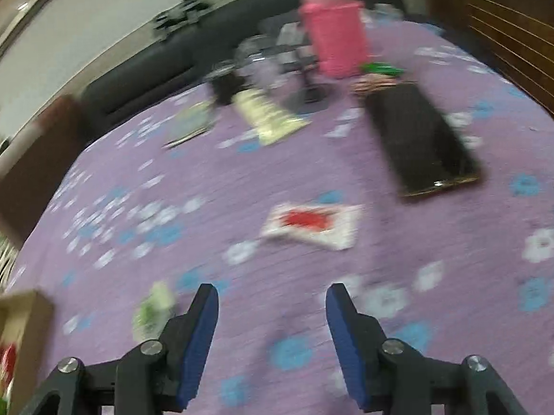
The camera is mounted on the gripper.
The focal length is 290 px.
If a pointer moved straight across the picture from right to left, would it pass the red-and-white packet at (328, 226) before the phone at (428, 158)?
no
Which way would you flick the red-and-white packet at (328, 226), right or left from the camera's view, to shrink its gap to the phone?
right
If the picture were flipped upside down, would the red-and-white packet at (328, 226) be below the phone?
no
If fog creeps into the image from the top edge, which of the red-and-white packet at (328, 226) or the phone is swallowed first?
the phone
